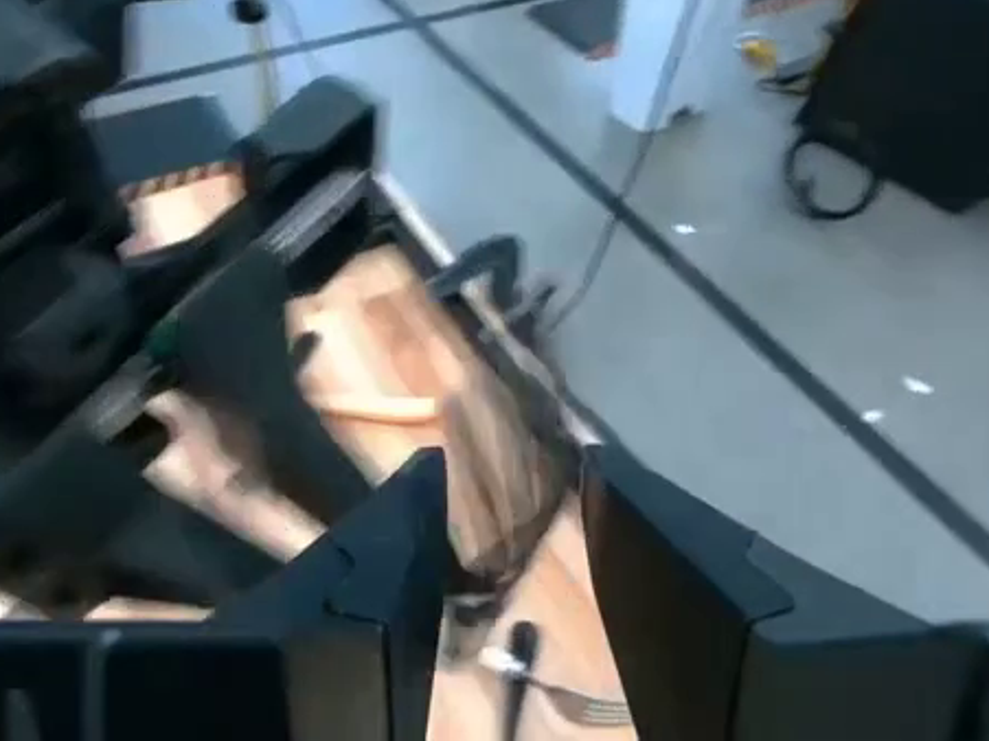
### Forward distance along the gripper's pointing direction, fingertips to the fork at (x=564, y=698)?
24.1cm.

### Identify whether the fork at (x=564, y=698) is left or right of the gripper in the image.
Right.

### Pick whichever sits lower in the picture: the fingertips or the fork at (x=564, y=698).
The fork at (x=564, y=698).

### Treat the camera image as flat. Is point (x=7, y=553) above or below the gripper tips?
Below.

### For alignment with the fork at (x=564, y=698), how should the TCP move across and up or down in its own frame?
Right by 5.7cm, down by 30.3cm.

